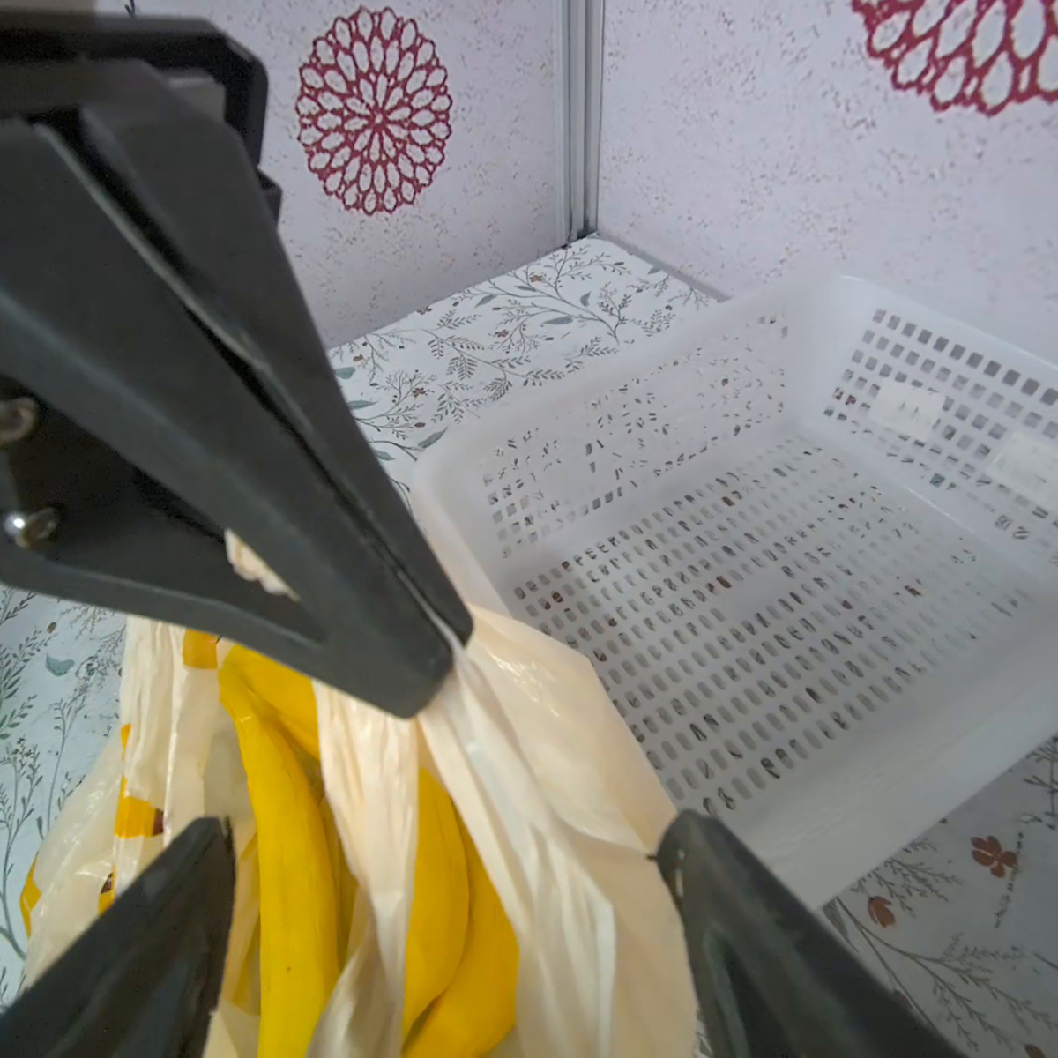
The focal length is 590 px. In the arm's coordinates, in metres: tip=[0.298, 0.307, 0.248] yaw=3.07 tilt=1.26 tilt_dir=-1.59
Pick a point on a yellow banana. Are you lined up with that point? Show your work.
Yellow banana: pixel (472, 1016)
Going straight down, the gripper lands at: (464, 867)
Offset right in the picture ≈ -0.026 m
Offset up in the picture ≈ 0.007 m (measured in the arm's xy plane; from this camera angle, the point appears below the landing spot)
Picture right, in the arm's axes = (cos(yaw), sin(yaw)) = (cos(3.07), sin(3.07)) = (-0.997, 0.072)
Picture up, in the arm's axes = (-sin(yaw), cos(yaw)) = (-0.072, -0.997)
Move = offset right × picture right + offset up × picture up = -0.026 × (-0.997, 0.072) + 0.007 × (-0.072, -0.997) = (0.025, -0.009) m
Target = tip + move = (0.298, 0.307) + (0.025, -0.009) = (0.323, 0.298) m
Distance to move = √(0.025² + (-0.009)²) = 0.027 m
Lined up (within 0.02 m)? 0.027 ≥ 0.02, so no
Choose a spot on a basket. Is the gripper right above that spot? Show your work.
Basket: pixel (860, 538)
Going straight down, the gripper lands at: (464, 867)
Offset right in the picture ≈ 0.235 m
Offset up in the picture ≈ 0.240 m
Picture right, in the arm's axes = (cos(yaw), sin(yaw)) = (cos(3.07), sin(3.07)) = (-0.997, 0.072)
Picture up, in the arm's axes = (-sin(yaw), cos(yaw)) = (-0.072, -0.997)
Move = offset right × picture right + offset up × picture up = 0.235 × (-0.997, 0.072) + 0.240 × (-0.072, -0.997) = (-0.252, -0.222) m
Target = tip + move = (0.298, 0.307) + (-0.252, -0.222) = (0.046, 0.085) m
Distance to move = √((-0.252)² + (-0.222)²) = 0.336 m
Lined up (within 0.02 m)? 0.336 ≥ 0.02, so no
